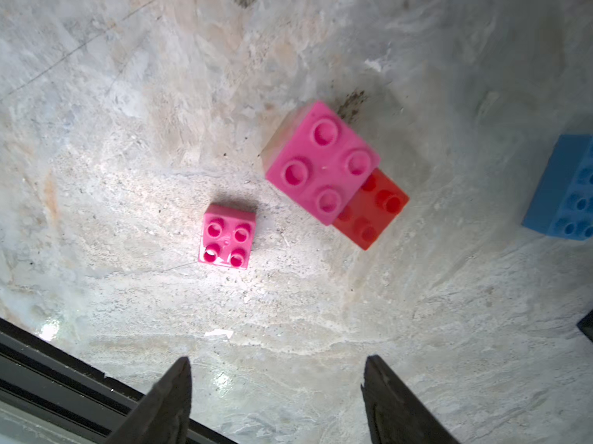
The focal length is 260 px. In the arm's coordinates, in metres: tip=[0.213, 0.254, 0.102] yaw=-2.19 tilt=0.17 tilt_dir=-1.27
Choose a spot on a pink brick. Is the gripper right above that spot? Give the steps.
Pink brick: pixel (319, 162)
Going straight down, the gripper lands at: (261, 250)
Gap right in the image ≈ 0.018 m
Gap up in the image ≈ 0.067 m
Image right, in the arm's axes = (cos(yaw), sin(yaw)) = (cos(-2.19), sin(-2.19)) = (-0.580, -0.814)
Image up, in the arm's axes = (-sin(yaw), cos(yaw)) = (0.814, -0.580)
Move = gap right × image right + gap up × image up = 0.018 × (-0.580, -0.814) + 0.067 × (0.814, -0.580) = (0.044, -0.054) m
New position = tip + move = (0.213, 0.254) + (0.044, -0.054) = (0.257, 0.200) m
Distance to move = √(0.044² + (-0.054)²) = 0.070 m
Lined up (within 0.02 m)? 0.070 ≥ 0.02, so no
